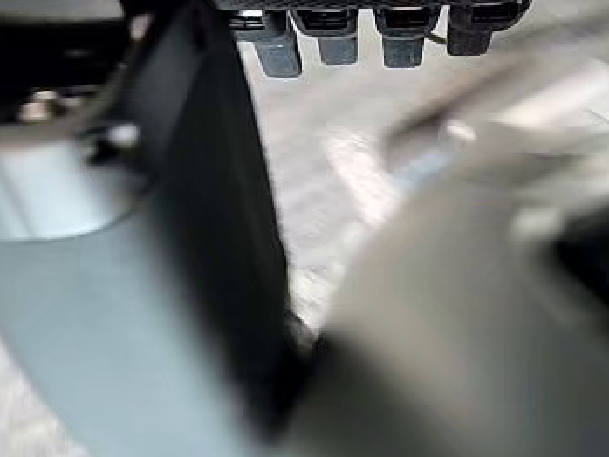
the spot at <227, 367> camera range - 6 centimetres
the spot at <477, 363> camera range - 6 centimetres
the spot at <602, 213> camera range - 8 centimetres
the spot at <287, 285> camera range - 7 centimetres
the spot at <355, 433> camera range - 7 centimetres
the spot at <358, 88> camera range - 58 centimetres
